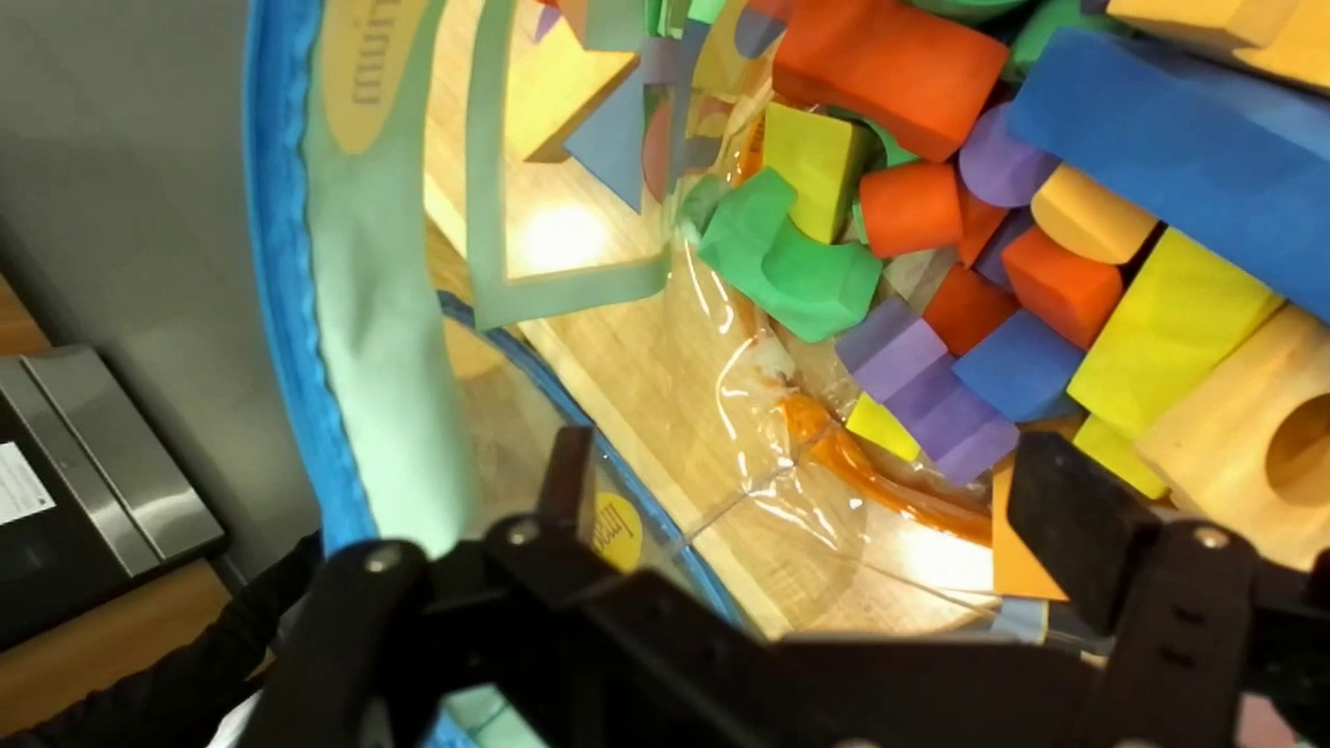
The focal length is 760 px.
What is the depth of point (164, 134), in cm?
205.9
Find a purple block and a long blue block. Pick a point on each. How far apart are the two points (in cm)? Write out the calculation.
Purple block: at (1009, 167), depth ~ 26.9 cm
Long blue block: at (1198, 138), depth ~ 21.3 cm
Difference across the image ~ 2.8 cm
Depth difference = 26.9 - 21.3 = 5.6 cm
Total distance = sqrt(difference across the image**2 + depth difference**2) = sqrt(2.8**2 + 5.6**2) = 6.3 cm
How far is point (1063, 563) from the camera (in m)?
0.140
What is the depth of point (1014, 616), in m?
0.308
